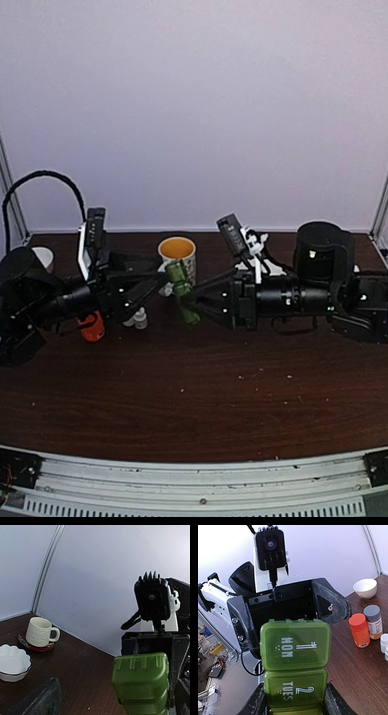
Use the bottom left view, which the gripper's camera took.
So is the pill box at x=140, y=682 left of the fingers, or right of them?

right

